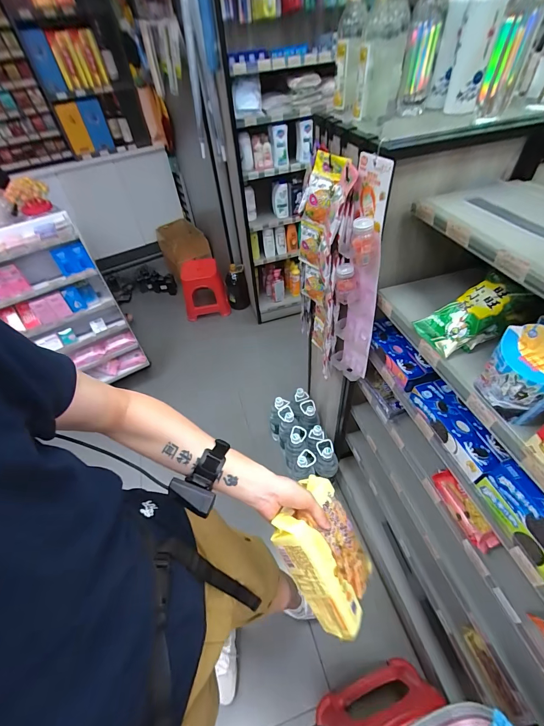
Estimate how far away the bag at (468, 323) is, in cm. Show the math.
Endpoints: (429, 345), (511, 294)
True size ≈ 18.5 cm
Size in pixels = √((511 − 429)² + (345 − 294)²) = 97 px
Focal length ≈ 310 px
Distance = focal length × true size / size in pixels = 310 × 18.5 / 97 = 59.1 cm
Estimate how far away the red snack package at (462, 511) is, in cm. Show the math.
Endpoints: (435, 473), (491, 549)
True size ≈ 20.6 cm
Size in pixels = √((491 − 435)² + (549 − 473)²) = 94 px
Distance = focal length × true size / size in pixels = 310 × 20.6 / 94 = 67.9 cm
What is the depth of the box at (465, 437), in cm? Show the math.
Endpoints: (421, 384), (490, 471)
True size ≈ 23.3 cm
Size in pixels = √((490 − 421)² + (471 − 384)²) = 111 px
Distance = focal length × true size / size in pixels = 310 × 23.3 / 111 = 65.1 cm
